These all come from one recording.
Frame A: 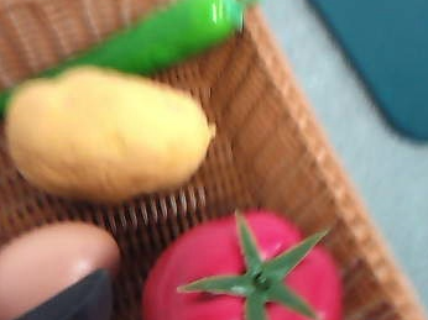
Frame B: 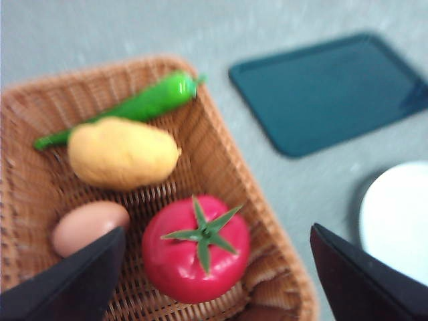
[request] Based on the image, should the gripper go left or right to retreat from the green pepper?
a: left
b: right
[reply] b
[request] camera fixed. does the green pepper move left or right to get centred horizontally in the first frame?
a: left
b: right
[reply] b
